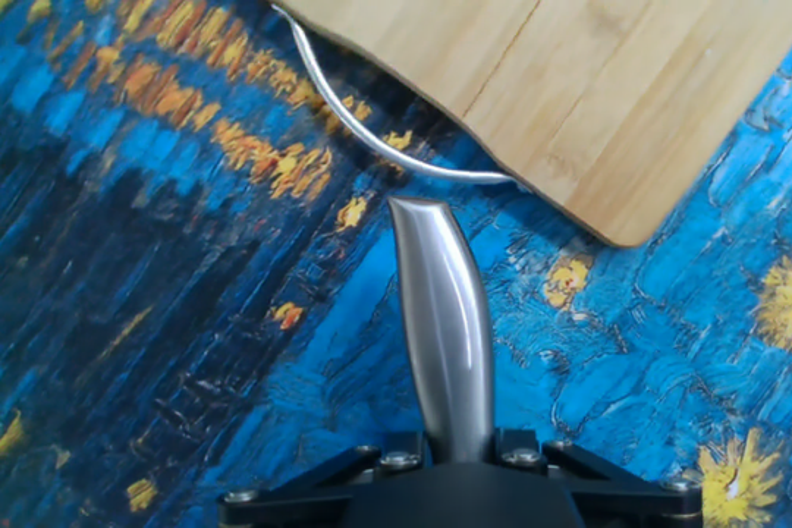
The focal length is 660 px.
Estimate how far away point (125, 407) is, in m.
0.294
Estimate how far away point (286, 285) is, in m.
0.291
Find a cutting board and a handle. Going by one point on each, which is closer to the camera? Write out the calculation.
Cutting board: pixel (602, 88), depth: about 27.0 cm
Handle: pixel (445, 305), depth: about 16.3 cm
Depths: 16.3 < 27.0
Closer: handle
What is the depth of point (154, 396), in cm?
29.3
